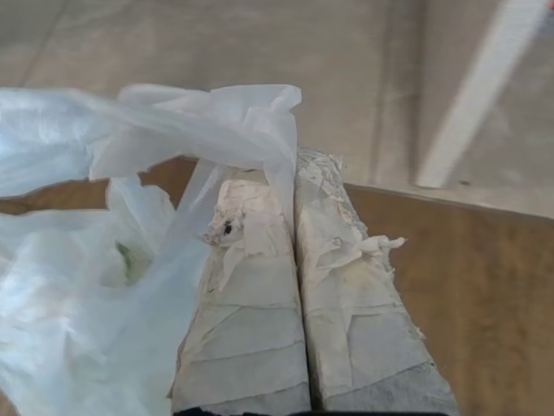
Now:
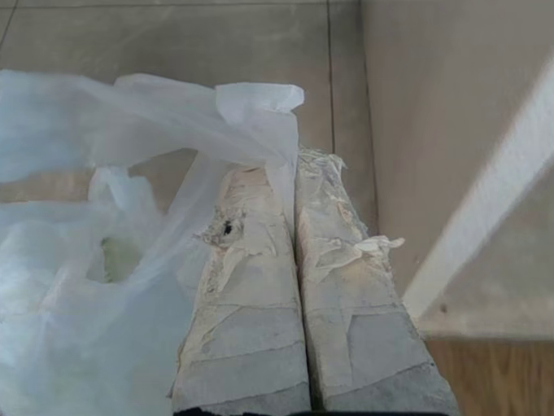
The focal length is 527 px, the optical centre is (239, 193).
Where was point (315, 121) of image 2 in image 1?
[370, 27]
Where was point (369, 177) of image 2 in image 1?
[415, 75]
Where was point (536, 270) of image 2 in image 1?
[553, 167]
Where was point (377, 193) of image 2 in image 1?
[420, 87]
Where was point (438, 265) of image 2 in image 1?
[468, 101]
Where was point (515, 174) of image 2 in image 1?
out of view
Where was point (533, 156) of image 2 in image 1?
out of view
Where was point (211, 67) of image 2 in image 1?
out of view
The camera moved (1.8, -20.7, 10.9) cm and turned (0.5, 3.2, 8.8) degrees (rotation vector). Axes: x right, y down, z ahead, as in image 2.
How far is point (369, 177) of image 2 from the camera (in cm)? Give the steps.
In image 1: (415, 75)
Lens distortion: small
Corrected for the turn = (415, 75) rotated by (-0.5, -3.2, -8.8) degrees = (363, 59)
Parallax in y = 59 − 177 = -118 px
Pixels from centre = 59 − 193 = -134 px
Depth = (focal length × move down − pixels from centre × move ahead) ÷ parallax = (527 × (-20.7) − (-134) × 10.9) ÷ (-118) = (-10908.9 − (-1460.6)) ÷ (-118) = -9448.3 ÷ (-118) = 80.1 cm
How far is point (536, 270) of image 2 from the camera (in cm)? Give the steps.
In image 1: (553, 167)
Lens distortion: small
Corrected for the turn = (553, 167) rotated by (-0.5, -3.2, -8.8) degrees = (507, 128)
Parallax in y = 128 − 270 = -142 px
Pixels from centre = 128 − 193 = -65 px
Depth = (focal length × move down − pixels from centre × move ahead) ÷ parallax = (527 × (-20.7) − (-65) × 10.9) ÷ (-142) = (-10908.9 − (-708.5)) ÷ (-142) = -10200.4 ÷ (-142) = 71.8 cm
